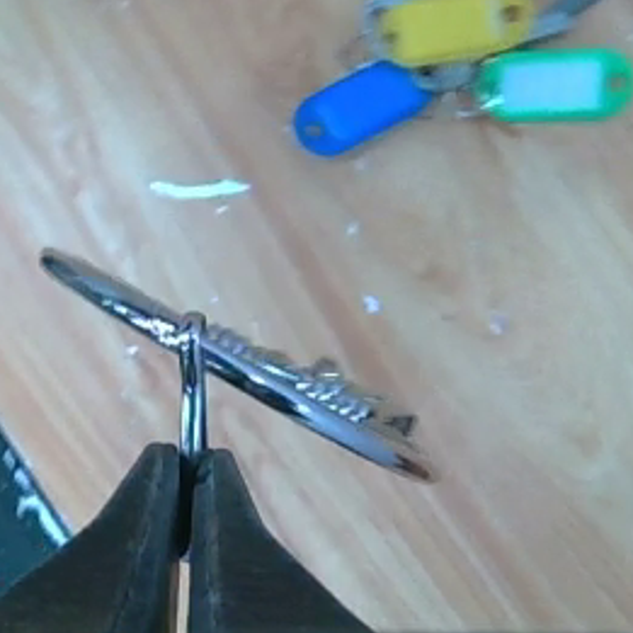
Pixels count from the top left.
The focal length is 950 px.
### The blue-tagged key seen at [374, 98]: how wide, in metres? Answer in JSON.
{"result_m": 0.022}

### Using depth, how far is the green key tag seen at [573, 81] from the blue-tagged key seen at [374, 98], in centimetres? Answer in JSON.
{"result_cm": 6.3}

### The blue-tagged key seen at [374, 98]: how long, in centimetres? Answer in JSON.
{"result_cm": 4.3}

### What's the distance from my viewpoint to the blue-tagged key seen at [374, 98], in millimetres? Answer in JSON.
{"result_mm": 309}

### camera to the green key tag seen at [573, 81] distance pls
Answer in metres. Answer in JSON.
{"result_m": 0.301}

